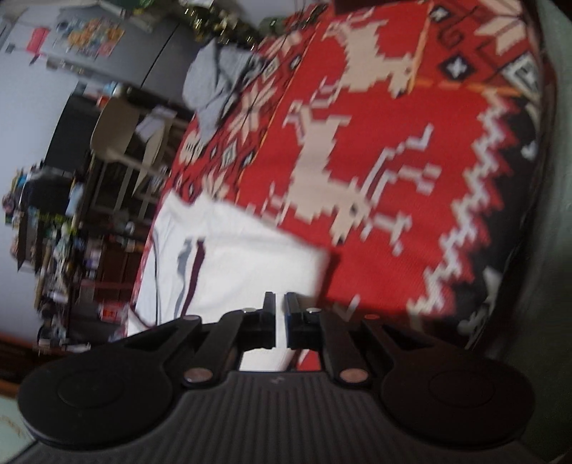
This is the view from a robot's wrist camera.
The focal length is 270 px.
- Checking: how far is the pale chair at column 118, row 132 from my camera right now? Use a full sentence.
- The distance between the camera and the pale chair at column 118, row 132 comes out to 39.4 inches.
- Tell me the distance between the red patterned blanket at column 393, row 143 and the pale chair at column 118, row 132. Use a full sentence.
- A straight line from the red patterned blanket at column 393, row 143 to the pale chair at column 118, row 132 would be 48.7 inches long.
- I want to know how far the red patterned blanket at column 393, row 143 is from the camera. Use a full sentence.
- From where the picture was taken, the red patterned blanket at column 393, row 143 is about 5.9 inches away.
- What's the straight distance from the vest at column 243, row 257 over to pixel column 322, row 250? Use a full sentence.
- Going straight from the vest at column 243, row 257 to pixel column 322, row 250 covers 3.2 inches.
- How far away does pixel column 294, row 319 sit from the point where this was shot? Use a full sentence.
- Pixel column 294, row 319 appears at a camera distance of 3.9 inches.
